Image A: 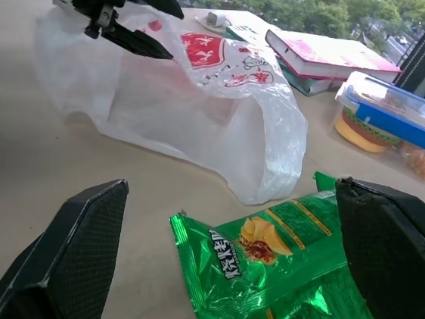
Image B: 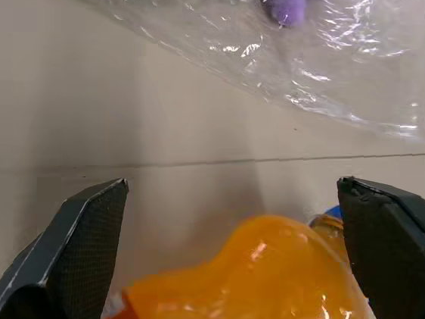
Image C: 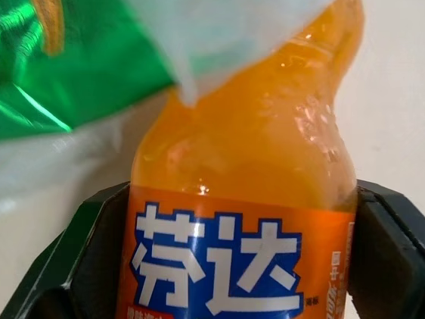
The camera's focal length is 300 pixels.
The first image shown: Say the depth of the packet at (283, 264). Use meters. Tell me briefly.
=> 0.213 m or so.
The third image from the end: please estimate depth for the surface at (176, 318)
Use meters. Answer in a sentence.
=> That's 0.194 m.
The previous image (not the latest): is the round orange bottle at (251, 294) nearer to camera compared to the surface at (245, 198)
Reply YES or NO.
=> YES
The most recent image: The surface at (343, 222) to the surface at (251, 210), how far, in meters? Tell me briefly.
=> Roughly 0.023 m.
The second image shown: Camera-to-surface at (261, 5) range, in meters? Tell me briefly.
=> Somewhere near 0.185 m.
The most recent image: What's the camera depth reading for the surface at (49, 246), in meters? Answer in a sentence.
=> The surface at (49, 246) sits about 0.063 m away.
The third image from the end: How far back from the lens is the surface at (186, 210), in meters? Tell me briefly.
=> Roughly 0.266 m from the viewpoint.
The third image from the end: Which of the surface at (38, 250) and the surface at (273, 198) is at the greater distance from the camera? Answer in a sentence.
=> The surface at (273, 198) lies farther out.
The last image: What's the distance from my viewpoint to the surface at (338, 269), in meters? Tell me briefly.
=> 0.070 m, roughly.
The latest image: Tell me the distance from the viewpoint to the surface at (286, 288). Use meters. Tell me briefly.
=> About 0.064 m from the camera.
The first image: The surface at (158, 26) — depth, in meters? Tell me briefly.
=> 0.347 m.
